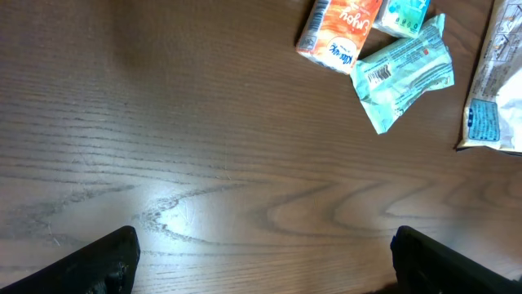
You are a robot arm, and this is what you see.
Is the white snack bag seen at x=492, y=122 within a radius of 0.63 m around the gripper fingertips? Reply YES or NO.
YES

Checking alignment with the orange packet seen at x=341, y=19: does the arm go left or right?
I'm going with right.

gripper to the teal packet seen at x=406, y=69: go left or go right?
The teal packet seen at x=406, y=69? right.

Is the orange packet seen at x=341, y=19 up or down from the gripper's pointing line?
Move the gripper up.

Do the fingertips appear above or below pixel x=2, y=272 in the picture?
In the picture, the fingertips are above pixel x=2, y=272.

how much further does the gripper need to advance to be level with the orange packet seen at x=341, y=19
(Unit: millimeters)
Estimated 172 mm.

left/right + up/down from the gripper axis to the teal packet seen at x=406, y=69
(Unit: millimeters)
It's 145 mm right and 26 mm up.

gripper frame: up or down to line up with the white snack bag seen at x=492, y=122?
Go down.

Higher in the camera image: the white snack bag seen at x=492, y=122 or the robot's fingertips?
The white snack bag seen at x=492, y=122 is higher in the camera image.

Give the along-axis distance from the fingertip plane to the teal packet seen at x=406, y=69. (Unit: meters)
Still 0.20 m.

